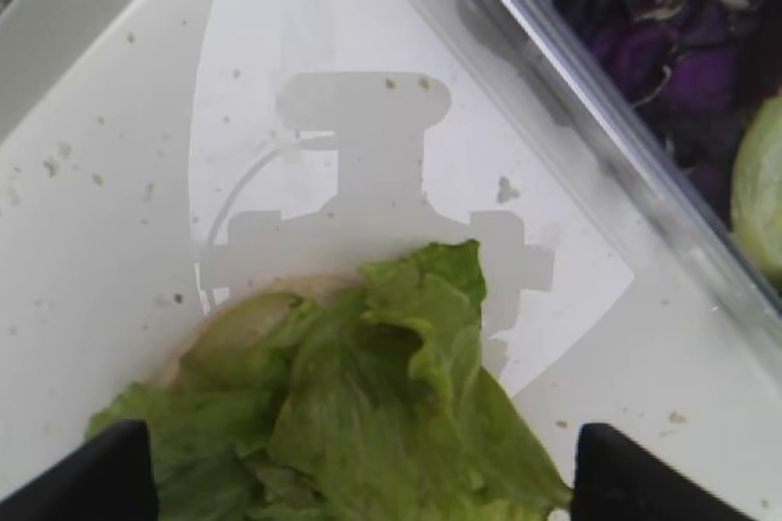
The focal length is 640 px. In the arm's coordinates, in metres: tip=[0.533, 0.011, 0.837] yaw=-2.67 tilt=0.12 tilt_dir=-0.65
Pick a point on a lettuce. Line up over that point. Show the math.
Lettuce: pixel (362, 408)
Where the gripper would land: (368, 426)
Gap right in the image ≈ -0.002 m
Gap up in the image ≈ 0.003 m
Image right, in the arm's axes = (cos(yaw), sin(yaw)) = (cos(-2.67), sin(-2.67)) = (-0.891, -0.454)
Image up, in the arm's axes = (-sin(yaw), cos(yaw)) = (0.454, -0.891)
Move = gap right * image right + gap up * image up = -0.002 * (-0.891, -0.454) + 0.003 * (0.454, -0.891) = (0.003, -0.002) m
Target = tip + move = (0.533, 0.011) + (0.003, -0.002) = (0.536, 0.009) m
Length of the move = sqrt(0.003^2 + (-0.002)^2) = 0.004 m
Lined up before the move (within 0.02 m)? 0.004 < 0.02, so yes
